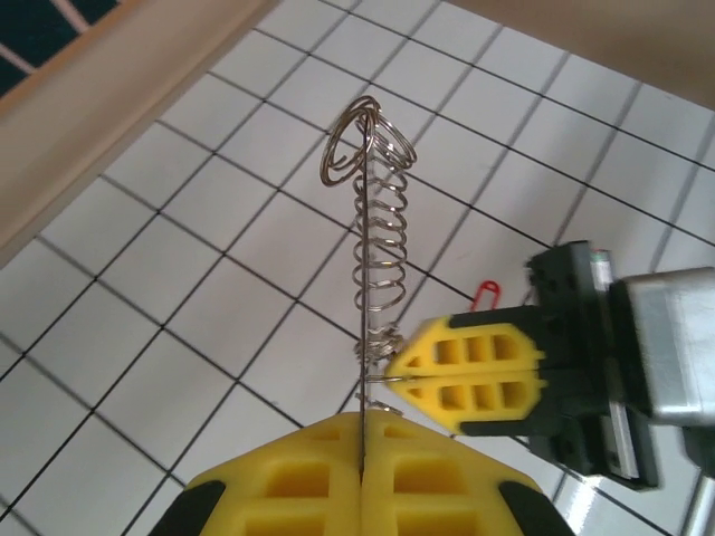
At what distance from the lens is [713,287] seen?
121mm

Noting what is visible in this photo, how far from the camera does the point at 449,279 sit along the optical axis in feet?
1.547

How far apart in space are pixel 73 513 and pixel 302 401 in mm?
222

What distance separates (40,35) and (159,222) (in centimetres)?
21.4

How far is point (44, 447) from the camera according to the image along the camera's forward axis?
1.352 feet

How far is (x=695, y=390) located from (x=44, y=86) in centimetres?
59.5

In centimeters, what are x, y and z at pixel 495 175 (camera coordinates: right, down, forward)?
(16.6, -11.2, 52.3)

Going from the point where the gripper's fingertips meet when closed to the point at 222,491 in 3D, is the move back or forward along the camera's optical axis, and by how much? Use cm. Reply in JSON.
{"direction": "back", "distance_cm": 3.2}

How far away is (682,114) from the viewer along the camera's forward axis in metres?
0.555

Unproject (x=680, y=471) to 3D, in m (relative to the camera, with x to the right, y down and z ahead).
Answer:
(0.292, 0.181, 0.393)

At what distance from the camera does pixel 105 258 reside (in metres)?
0.489

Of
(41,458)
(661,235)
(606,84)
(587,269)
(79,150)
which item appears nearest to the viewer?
(587,269)

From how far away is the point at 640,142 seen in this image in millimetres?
539

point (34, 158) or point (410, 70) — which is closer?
point (34, 158)

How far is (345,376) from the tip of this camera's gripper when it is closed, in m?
0.347

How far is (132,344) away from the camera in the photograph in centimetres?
45.0

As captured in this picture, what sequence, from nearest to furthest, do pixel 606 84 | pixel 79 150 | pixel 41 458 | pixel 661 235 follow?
pixel 41 458, pixel 661 235, pixel 79 150, pixel 606 84

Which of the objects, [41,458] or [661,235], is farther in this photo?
[661,235]

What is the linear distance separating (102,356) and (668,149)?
0.688 meters

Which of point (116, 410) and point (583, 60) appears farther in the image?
point (583, 60)

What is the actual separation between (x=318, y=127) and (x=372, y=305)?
0.246 meters

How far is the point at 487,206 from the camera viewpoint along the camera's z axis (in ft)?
1.663

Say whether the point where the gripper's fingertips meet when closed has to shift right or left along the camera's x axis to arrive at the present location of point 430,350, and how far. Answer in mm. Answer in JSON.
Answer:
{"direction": "right", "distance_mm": 31}

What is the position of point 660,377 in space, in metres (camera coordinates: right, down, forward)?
(0.085, 0.030, 0.121)

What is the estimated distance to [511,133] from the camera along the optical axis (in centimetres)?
54.8

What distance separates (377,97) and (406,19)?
0.156 metres

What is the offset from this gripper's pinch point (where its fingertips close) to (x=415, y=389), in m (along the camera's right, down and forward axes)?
(0.024, 0.017, 0.098)
